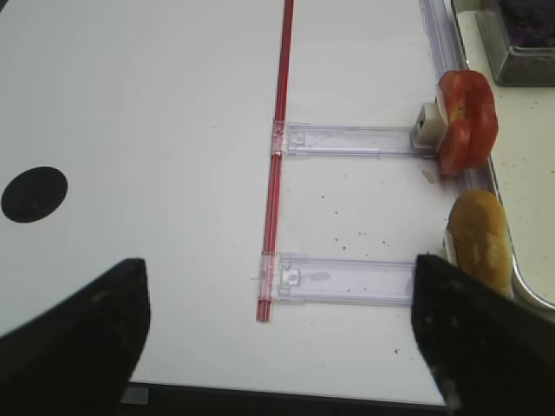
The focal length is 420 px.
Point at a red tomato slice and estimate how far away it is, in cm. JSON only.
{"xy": [453, 152], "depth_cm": 34.0}
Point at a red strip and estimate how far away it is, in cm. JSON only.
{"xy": [264, 303], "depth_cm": 33.0}
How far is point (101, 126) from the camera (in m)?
0.433
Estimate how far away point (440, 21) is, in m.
0.487
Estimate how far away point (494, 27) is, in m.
0.436
